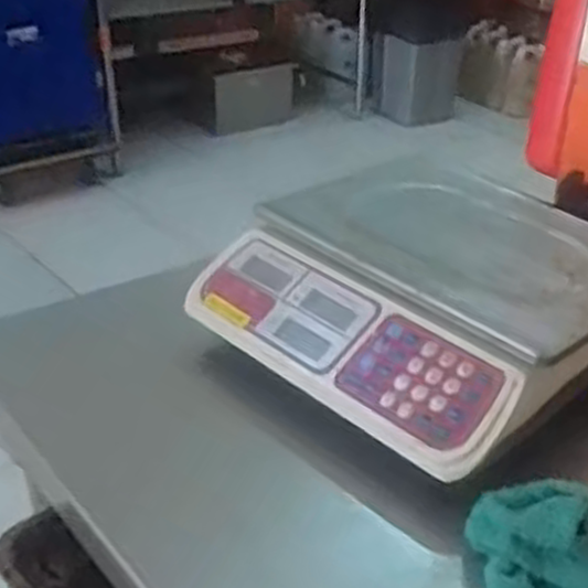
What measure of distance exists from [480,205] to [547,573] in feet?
1.238

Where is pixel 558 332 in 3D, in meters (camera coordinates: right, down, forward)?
(0.197, 0.029, 0.623)

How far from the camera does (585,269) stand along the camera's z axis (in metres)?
0.729

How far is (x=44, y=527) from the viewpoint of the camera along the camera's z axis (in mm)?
699

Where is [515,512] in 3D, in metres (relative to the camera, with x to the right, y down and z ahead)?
(0.150, 0.147, 0.567)

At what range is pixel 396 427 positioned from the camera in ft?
2.077

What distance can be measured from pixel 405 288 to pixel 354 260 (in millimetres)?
54

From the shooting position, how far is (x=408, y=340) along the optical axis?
671 mm

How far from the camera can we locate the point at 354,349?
2.269 feet

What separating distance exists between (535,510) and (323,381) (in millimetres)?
193

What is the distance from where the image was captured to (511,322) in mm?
630

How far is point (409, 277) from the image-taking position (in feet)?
2.227

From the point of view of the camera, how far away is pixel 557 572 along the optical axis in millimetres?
529

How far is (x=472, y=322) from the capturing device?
2.110 ft

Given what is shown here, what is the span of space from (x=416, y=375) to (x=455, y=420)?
0.167 ft

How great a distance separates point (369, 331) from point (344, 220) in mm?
139

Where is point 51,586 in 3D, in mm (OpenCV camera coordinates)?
(-176, 218, 684)
